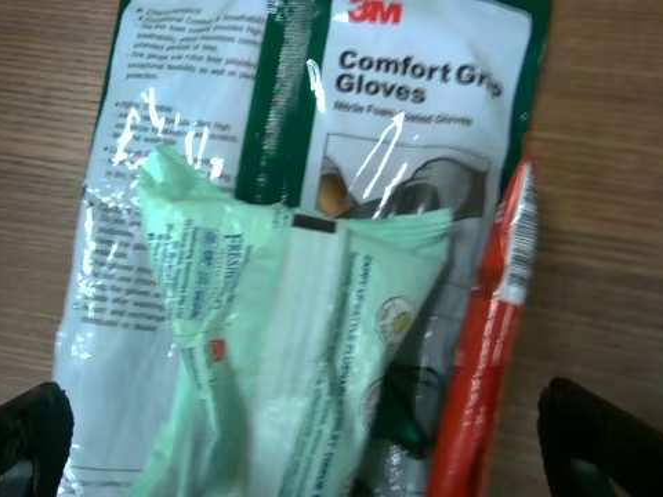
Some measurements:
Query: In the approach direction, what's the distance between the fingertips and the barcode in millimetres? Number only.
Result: 23
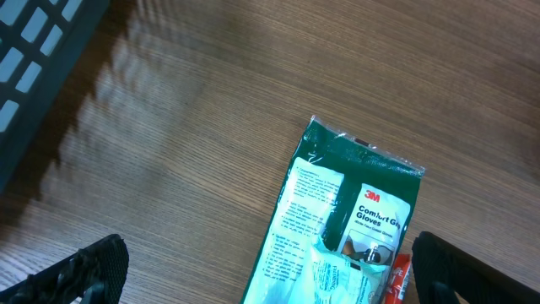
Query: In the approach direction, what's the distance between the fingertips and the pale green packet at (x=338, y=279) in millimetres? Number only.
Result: 86
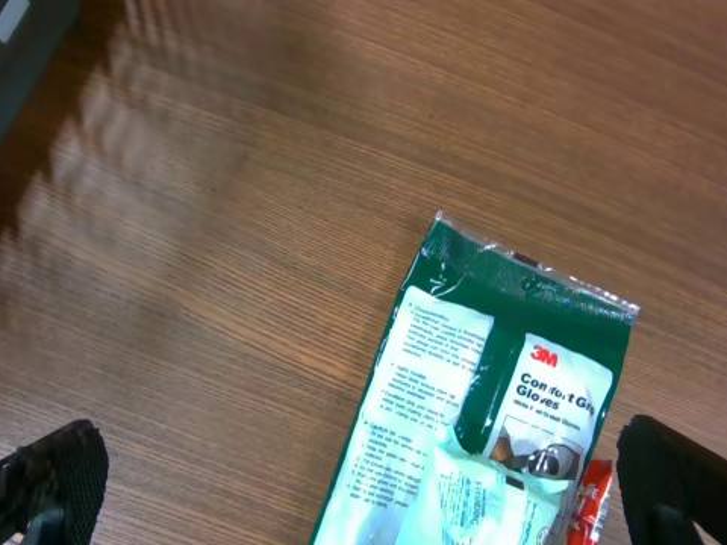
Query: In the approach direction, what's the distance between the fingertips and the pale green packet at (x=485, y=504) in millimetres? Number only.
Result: 86
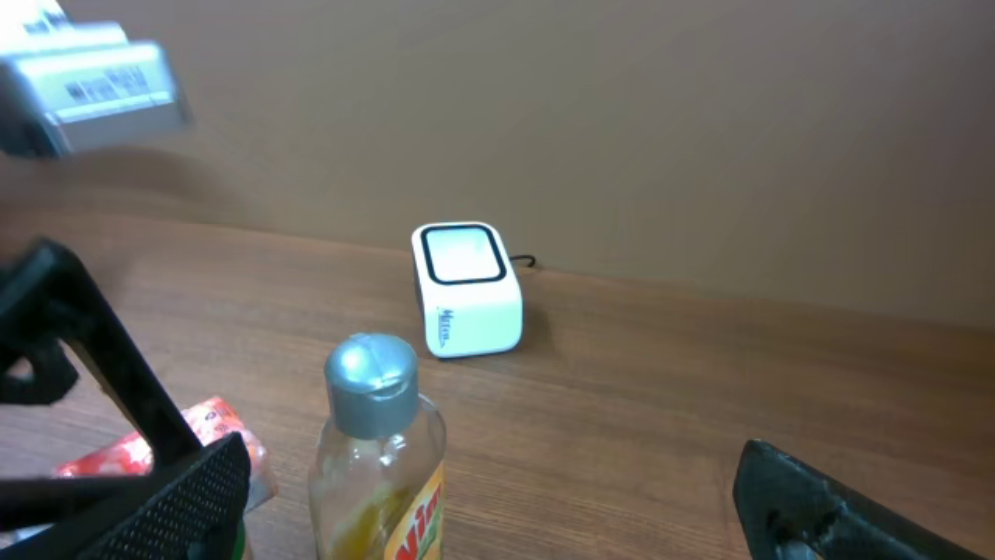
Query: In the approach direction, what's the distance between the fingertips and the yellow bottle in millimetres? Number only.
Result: 58
